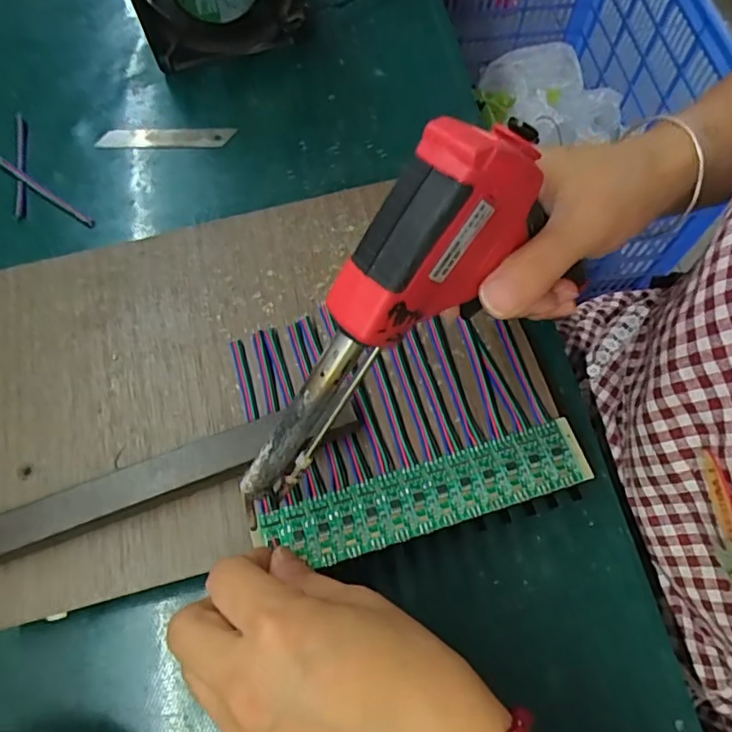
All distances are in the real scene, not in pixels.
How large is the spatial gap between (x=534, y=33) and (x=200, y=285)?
4.213 ft

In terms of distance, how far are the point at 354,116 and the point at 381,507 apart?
29.8 cm

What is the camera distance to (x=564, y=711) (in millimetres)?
264

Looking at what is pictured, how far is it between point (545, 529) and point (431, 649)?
120 millimetres

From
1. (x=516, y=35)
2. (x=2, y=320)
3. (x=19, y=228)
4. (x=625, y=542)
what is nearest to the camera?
(x=625, y=542)

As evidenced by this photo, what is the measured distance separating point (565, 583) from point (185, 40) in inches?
17.95

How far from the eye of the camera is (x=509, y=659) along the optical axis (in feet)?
0.899

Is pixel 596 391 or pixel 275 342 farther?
pixel 596 391

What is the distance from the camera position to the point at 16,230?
1.269 ft

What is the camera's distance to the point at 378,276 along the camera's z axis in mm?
202

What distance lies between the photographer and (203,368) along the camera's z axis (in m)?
0.311

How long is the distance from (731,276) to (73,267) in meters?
0.339

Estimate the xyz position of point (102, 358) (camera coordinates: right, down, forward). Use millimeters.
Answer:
(-145, -4, 314)

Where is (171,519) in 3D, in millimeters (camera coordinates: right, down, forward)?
(-95, 75, 277)

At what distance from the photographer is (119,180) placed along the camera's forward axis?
409mm

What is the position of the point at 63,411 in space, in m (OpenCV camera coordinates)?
(-0.160, 0.024, 0.301)

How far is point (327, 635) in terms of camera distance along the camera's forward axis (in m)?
0.189

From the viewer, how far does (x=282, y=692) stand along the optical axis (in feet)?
0.599

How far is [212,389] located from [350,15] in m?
0.347

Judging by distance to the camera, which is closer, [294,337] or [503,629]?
[503,629]

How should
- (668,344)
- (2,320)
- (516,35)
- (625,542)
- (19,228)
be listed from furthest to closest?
(516,35), (19,228), (2,320), (625,542), (668,344)

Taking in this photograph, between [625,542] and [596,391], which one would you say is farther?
[596,391]

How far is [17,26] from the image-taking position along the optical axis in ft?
1.569
